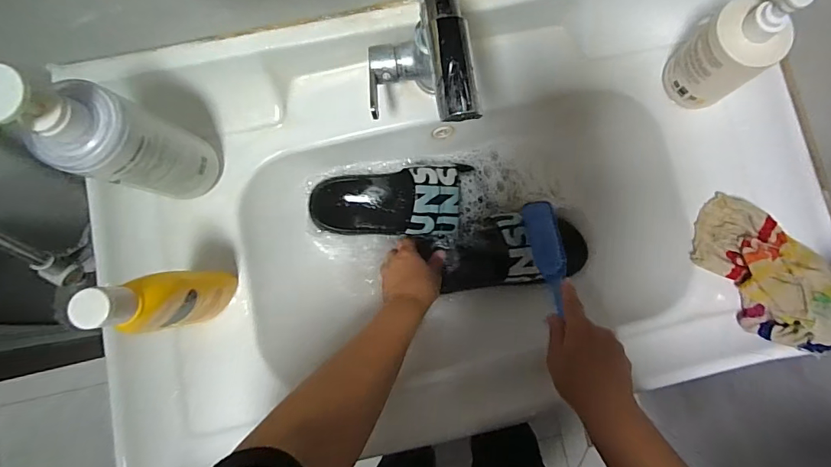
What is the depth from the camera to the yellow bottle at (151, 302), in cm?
43.9
